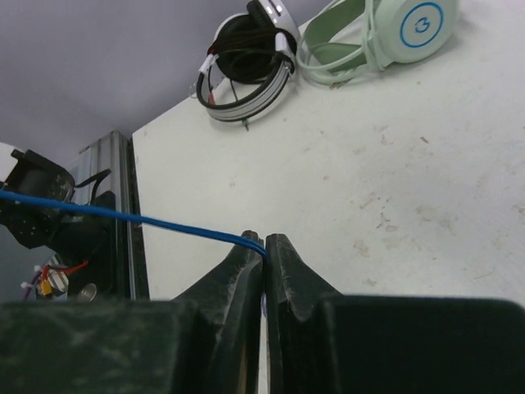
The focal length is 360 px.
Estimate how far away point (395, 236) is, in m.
0.32
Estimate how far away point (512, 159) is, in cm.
31.8
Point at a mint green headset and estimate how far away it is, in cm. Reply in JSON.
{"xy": [408, 26], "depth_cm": 41.0}
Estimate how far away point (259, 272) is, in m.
0.11
